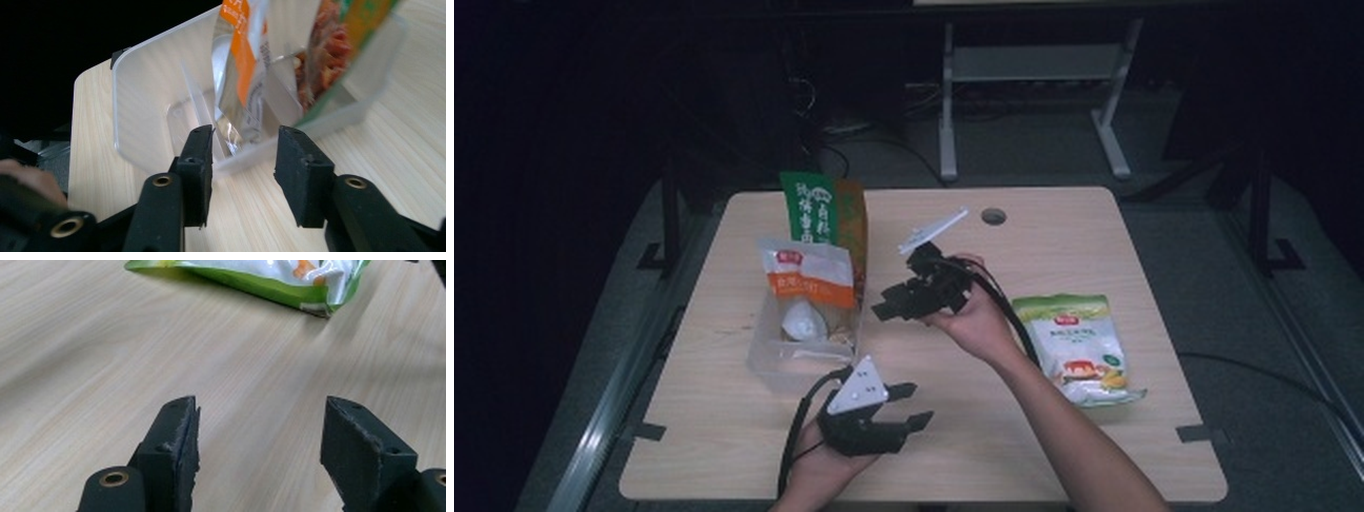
Operator: what's the gap in depth from the point at (155, 489) to the point at (260, 442)
Robot: 12.0 cm
Operator: what's the gap in depth from the point at (353, 390) to the point at (347, 294)
Robot: 4.5 cm
Operator: what's the gap in depth from the point at (182, 457) to the point at (237, 291)
Robot: 22.4 cm
Operator: Could you estimate how far the point at (194, 500) is from the camera?
Robot: 16.8 cm
Operator: Can you measure the point at (194, 500) to the point at (182, 457)?
Robot: 9.9 cm
